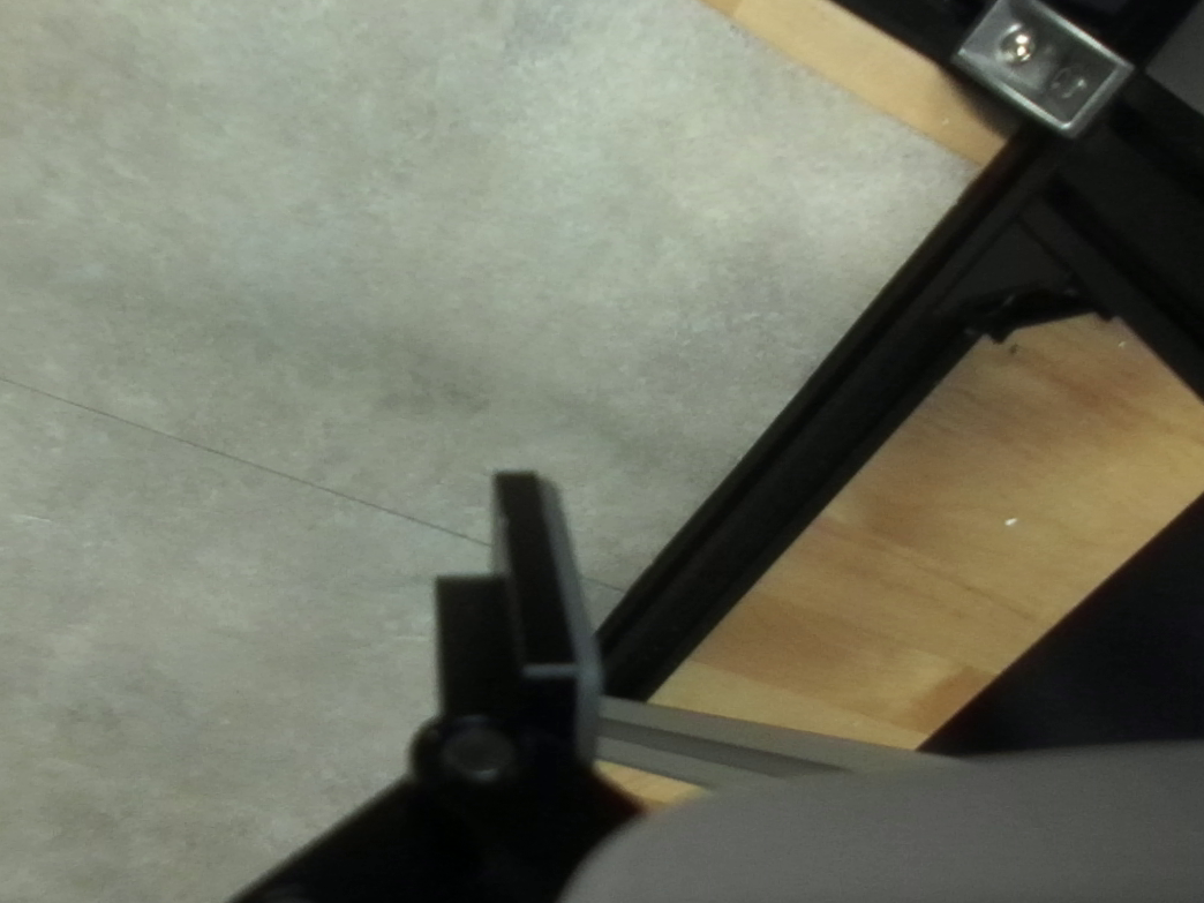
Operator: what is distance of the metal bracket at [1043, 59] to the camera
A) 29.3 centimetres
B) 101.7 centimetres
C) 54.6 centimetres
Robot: A
